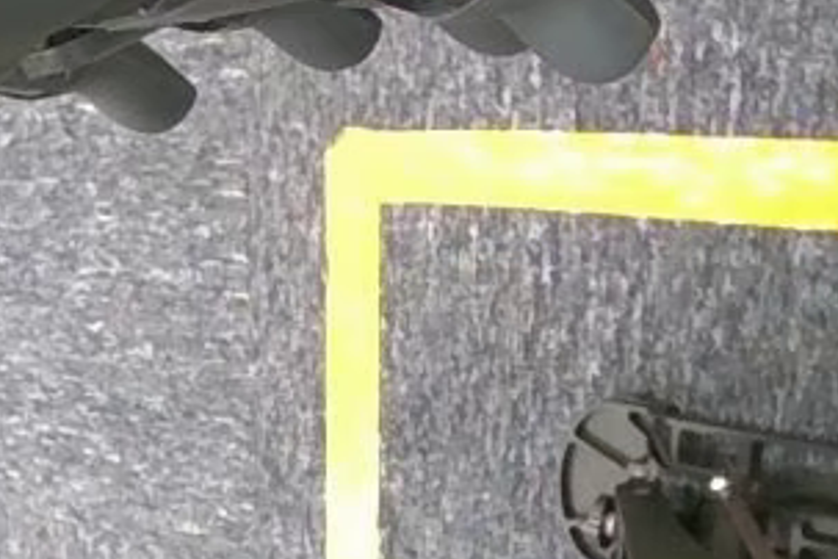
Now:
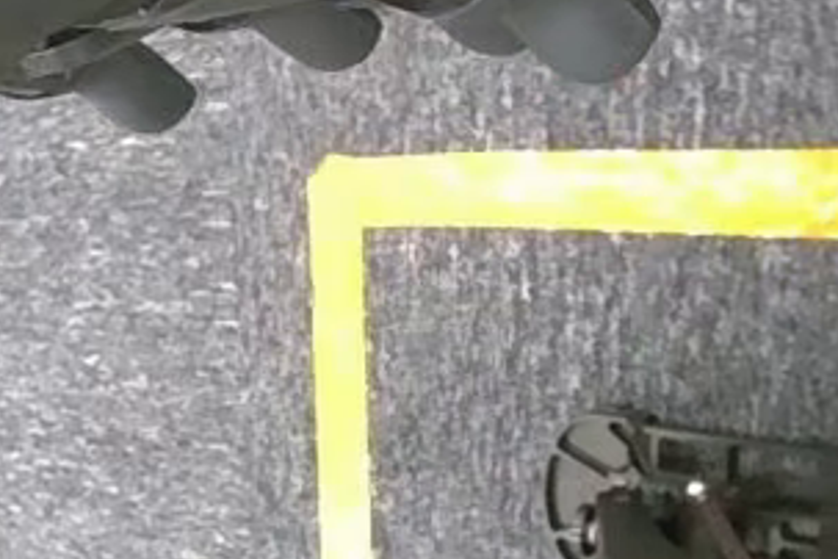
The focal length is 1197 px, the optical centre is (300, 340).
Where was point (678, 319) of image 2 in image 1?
[704, 309]
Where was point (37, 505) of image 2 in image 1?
[36, 470]
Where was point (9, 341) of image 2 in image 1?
[11, 304]
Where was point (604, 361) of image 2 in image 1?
[625, 348]
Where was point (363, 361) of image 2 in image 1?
[377, 339]
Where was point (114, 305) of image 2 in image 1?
[121, 272]
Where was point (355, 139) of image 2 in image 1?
[376, 112]
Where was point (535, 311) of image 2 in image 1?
[555, 295]
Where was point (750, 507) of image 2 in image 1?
[771, 504]
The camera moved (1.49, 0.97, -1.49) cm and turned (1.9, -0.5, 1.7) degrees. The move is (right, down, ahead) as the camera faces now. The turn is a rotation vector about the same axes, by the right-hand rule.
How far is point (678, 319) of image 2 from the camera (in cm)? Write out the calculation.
Same point in image 1: (704, 309)
Lens distortion: small
Corrected for the turn = (704, 309) rotated by (-1.9, 0.5, -1.7) degrees = (715, 337)
Shift in x = 715 - 678 = 37 px
Pixels from centre = 715 - 300 = 415 px
Depth = (focal length * move right - pixels from centre * move ahead) / shift = (1197 * 1.49 - 415 * (-1.49)) / 37 = (1783.53 - (-618.35)) / 37 = 2401.88 / 37 = 64.9 cm
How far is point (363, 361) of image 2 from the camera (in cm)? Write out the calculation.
Same point in image 1: (377, 339)
Lens distortion: small
Corrected for the turn = (377, 339) rotated by (-1.9, 0.5, -1.7) degrees = (388, 376)
Shift in x = 388 - 363 = 25 px
Pixels from centre = 388 - 300 = 88 px
Depth = (focal length * move right - pixels from centre * move ahead) / shift = (1197 * 1.49 - 88 * (-1.49)) / 25 = (1783.53 - (-131.12)) / 25 = 1914.65 / 25 = 76.6 cm
